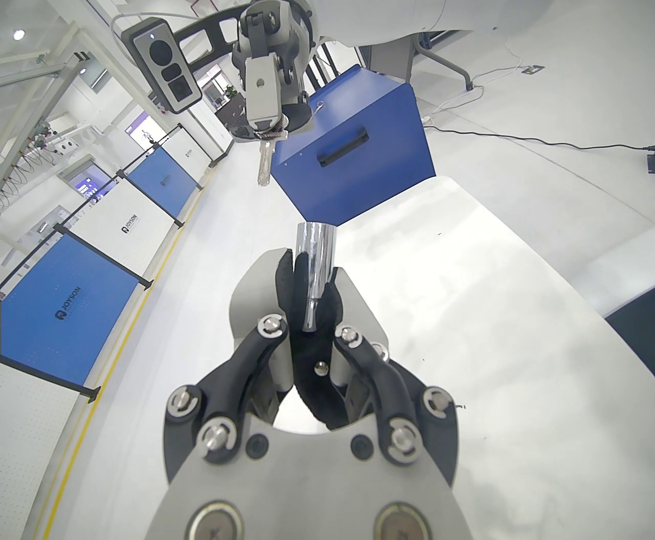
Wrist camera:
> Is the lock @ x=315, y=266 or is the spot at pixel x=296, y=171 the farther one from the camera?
That would be the spot at pixel x=296, y=171.
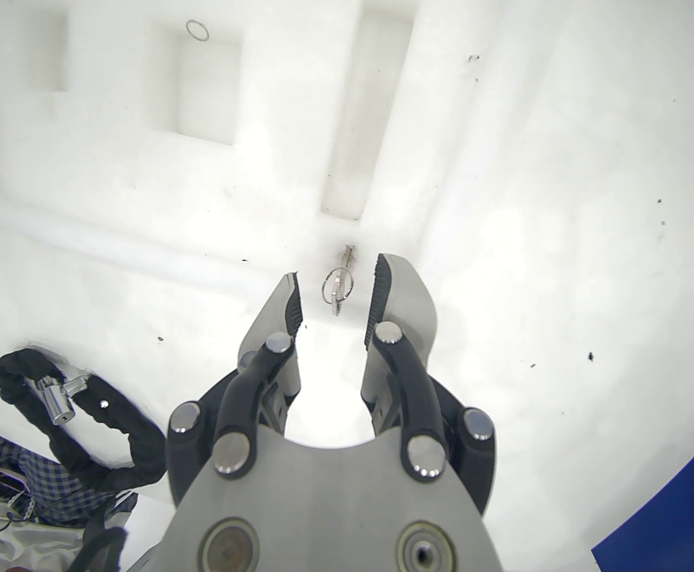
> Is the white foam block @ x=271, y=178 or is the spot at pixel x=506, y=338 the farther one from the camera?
That would be the spot at pixel x=506, y=338.
